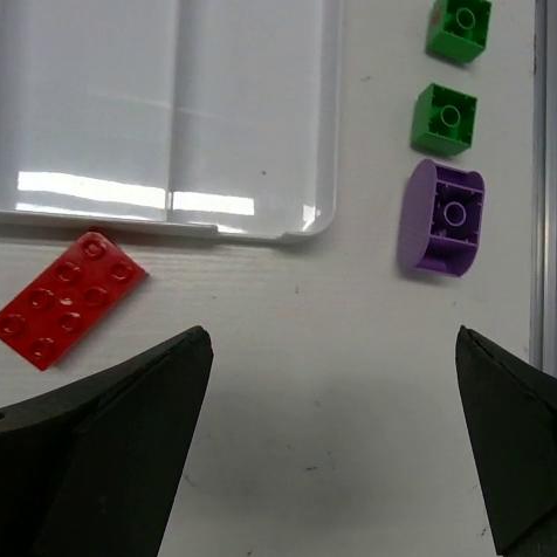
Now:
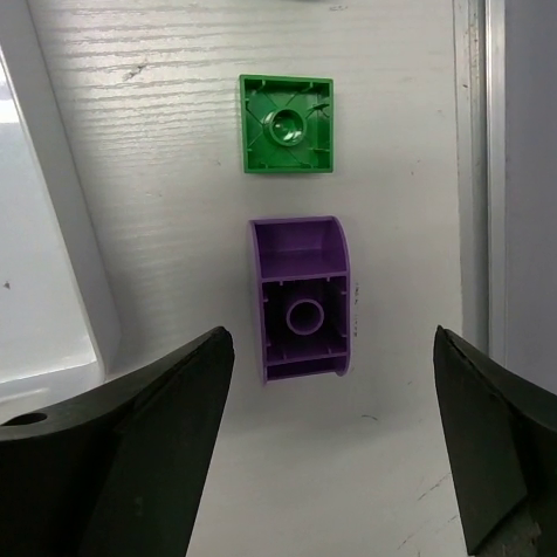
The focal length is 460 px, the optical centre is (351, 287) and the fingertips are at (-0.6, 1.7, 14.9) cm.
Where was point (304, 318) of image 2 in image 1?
[453, 216]
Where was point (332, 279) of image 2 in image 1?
[475, 193]
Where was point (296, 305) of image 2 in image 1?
[450, 205]
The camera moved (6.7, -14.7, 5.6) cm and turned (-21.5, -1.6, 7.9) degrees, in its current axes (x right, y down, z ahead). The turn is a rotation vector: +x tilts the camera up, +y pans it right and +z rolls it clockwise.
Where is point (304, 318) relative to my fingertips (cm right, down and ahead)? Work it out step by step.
Match in image 1: (453, 216)
Lens distortion: small
Without the rotation = (453, 216) rotated by (21.5, 1.6, -7.9) degrees = (458, 0)
Shift in y = 0 - 318 = -318 px
Pixels from centre = 0 - 287 = -287 px
Depth = (focal length * move down - pixels from centre * move ahead) / shift = (460 * (-14.7) - (-287) * 5.6) / (-318) = (-6762 - (-1607.2)) / (-318) = -5154.8 / (-318) = 16.2 cm
Right of the camera = (x - centre x) * depth / focal length = (304 - 351) * 16.2 / 460 = -1.7 cm
Down from the camera = (y - centre y) * depth / focal length = (318 - 287) * 16.2 / 460 = 1.1 cm
From the fingertips = (right, down, depth) - fingertips = (-1.7, 1.1, 16.2) - (-0.6, 1.7, 14.9) = (-1.1, -0.6, 1.3) cm
Is that point where the fingertips would close? maybe
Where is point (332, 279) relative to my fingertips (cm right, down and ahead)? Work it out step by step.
Match in image 1: (475, 193)
Lens distortion: small
Without the rotation = (475, 193) rotated by (21.5, 1.6, -7.9) degrees = (482, -36)
Shift in y = -36 - 279 = -315 px
Pixels from centre = -36 - 287 = -323 px
Depth = (focal length * move down - pixels from centre * move ahead) / shift = (460 * (-14.7) - (-323) * 5.6) / (-315) = (-6762 - (-1808.8)) / (-315) = -4953.2 / (-315) = 15.7 cm
Right of the camera = (x - centre x) * depth / focal length = (332 - 351) * 15.7 / 460 = -0.6 cm
Down from the camera = (y - centre y) * depth / focal length = (279 - 287) * 15.7 / 460 = -0.3 cm
From the fingertips = (right, down, depth) - fingertips = (-0.6, -0.3, 15.7) - (-0.6, 1.7, 14.9) = (0.0, -2.0, 0.8) cm
Is that point where the fingertips would close? no
